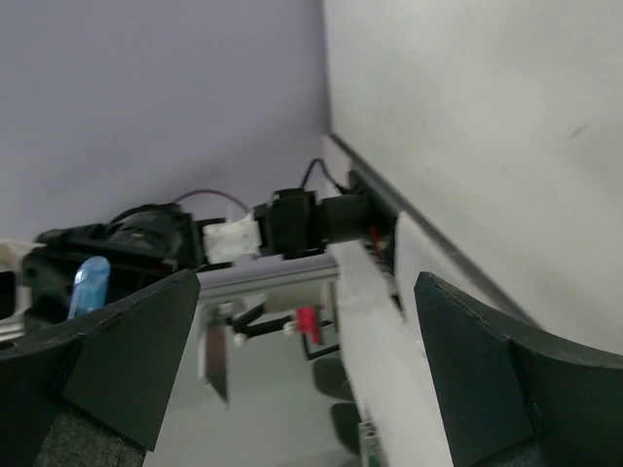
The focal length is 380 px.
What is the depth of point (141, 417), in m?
0.104
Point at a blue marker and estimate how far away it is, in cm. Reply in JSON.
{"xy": [90, 281], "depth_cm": 17.9}
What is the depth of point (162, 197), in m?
0.749
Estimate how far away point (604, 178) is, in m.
0.160
